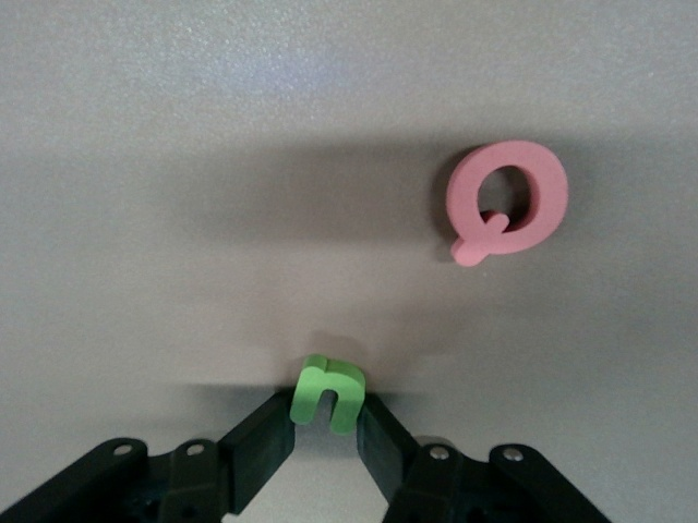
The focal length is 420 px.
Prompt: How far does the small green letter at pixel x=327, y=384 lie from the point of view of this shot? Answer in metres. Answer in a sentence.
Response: Relative to the camera, the small green letter at pixel x=327, y=384 sits at a depth of 0.139 metres.

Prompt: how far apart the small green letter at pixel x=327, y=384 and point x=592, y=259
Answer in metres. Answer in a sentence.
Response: Measured in 3D, the distance from the small green letter at pixel x=327, y=384 to point x=592, y=259 is 0.093 metres.

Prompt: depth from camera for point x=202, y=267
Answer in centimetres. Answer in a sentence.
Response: The estimated depth of point x=202, y=267 from the camera is 13.5 centimetres.

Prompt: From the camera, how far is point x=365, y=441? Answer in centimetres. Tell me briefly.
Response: Point x=365, y=441 is at a depth of 13.2 centimetres.

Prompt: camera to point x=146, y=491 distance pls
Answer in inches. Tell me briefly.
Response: The camera sees point x=146, y=491 at a depth of 3.9 inches.

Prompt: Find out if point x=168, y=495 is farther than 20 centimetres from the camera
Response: No

